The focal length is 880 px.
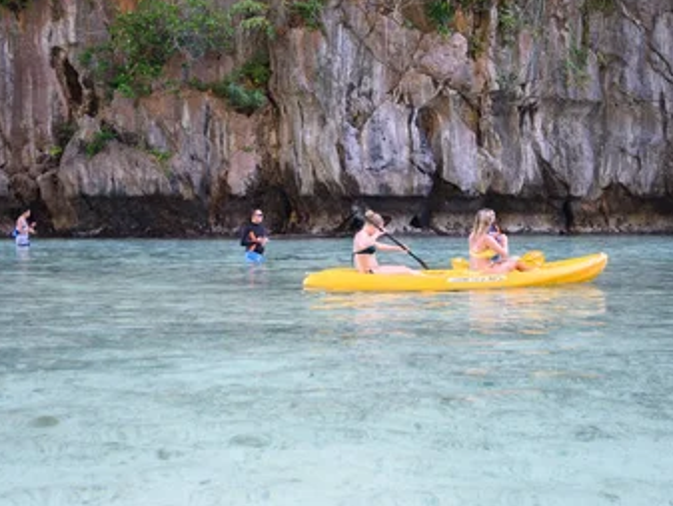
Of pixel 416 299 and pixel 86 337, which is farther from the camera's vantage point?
pixel 416 299

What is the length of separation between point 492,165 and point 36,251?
14149 mm

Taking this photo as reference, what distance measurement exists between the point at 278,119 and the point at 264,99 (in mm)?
765

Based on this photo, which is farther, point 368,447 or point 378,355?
point 378,355

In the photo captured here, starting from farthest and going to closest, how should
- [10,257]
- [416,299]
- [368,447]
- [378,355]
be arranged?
1. [10,257]
2. [416,299]
3. [378,355]
4. [368,447]

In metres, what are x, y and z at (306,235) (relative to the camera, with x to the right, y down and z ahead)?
(-0.94, -0.57, 27.76)

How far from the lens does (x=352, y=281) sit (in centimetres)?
1016

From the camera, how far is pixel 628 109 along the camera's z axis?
95.2ft

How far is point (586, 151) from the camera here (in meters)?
28.6

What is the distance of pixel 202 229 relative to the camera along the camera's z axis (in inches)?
1102

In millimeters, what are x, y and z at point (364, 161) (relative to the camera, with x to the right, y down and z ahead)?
(843, -2773, 26580)

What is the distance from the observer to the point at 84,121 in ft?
88.2

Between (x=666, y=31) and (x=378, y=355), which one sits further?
(x=666, y=31)

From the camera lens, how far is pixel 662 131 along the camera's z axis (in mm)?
29254

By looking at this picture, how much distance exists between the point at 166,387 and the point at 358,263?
552cm

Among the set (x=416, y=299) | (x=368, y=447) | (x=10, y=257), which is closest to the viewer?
(x=368, y=447)

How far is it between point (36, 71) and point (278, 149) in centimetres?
787

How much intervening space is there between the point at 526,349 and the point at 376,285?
395 cm

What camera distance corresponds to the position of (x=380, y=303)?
9095 mm

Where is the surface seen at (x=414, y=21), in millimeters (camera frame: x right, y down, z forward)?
(2434, -7242, 27497)

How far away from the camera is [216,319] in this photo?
793 cm

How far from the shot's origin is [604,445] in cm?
378

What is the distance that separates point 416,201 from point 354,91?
3.99m
